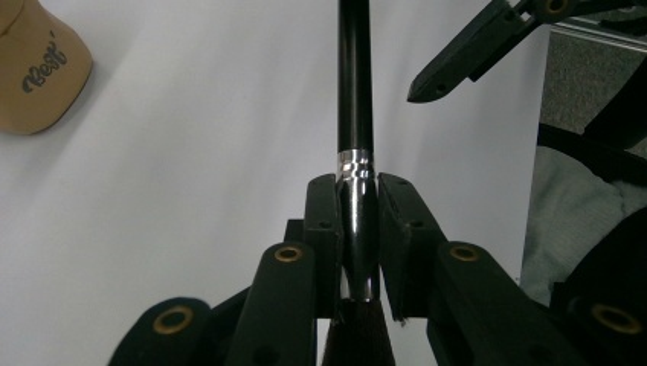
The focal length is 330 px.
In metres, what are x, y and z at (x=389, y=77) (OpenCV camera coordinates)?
(0.046, -0.075, 0.233)

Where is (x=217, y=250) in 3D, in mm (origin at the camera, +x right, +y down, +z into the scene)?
(-62, 40, 193)

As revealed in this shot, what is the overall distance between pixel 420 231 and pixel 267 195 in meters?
0.14

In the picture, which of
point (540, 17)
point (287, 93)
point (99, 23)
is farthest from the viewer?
point (99, 23)

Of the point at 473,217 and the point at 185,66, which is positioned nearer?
the point at 473,217

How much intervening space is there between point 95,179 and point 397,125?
0.20 metres

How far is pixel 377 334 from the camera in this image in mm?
78

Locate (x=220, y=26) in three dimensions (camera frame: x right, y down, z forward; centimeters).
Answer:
(-7.9, -11.9, 25.1)

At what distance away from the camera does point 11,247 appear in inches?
7.68

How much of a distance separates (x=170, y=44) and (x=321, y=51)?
113 mm

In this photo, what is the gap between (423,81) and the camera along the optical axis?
112mm

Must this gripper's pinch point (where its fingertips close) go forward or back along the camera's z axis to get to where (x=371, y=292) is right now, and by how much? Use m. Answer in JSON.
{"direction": "back", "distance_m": 0.029}

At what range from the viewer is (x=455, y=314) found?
6.0 centimetres

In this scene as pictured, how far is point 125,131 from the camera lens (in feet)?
0.72

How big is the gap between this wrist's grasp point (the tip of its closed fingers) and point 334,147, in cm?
10.6

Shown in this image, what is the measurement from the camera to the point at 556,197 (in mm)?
337

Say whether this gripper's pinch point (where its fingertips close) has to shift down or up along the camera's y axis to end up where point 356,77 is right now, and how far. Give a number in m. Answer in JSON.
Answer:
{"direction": "up", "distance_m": 0.037}

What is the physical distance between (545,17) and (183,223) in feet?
0.65

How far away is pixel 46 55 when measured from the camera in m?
0.20

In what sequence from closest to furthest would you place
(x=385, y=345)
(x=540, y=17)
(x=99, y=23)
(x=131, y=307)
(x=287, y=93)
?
(x=385, y=345)
(x=540, y=17)
(x=131, y=307)
(x=287, y=93)
(x=99, y=23)

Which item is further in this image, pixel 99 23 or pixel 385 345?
pixel 99 23

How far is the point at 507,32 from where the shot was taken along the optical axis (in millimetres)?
96

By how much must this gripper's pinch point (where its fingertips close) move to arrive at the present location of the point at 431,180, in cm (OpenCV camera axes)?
(5.7, -0.9, 9.2)

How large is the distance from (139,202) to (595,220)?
407 mm

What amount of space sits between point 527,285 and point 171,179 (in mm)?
328

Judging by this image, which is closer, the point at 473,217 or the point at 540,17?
the point at 540,17

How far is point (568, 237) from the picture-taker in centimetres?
32.3
